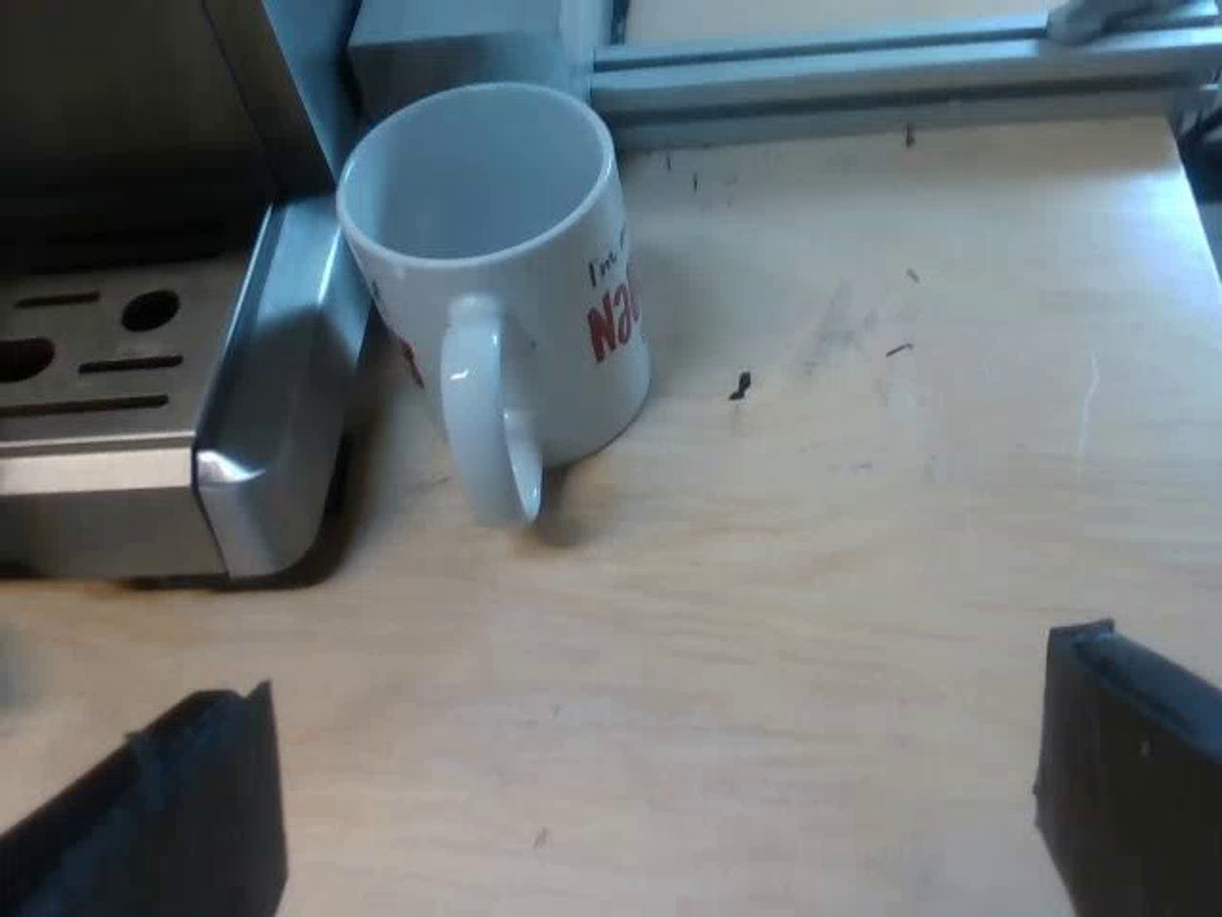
| the white mug len | 12.1 cm. |
| the white mug range from camera | 31.5 cm. |
| breadth of the white mug | 7.4 cm. |
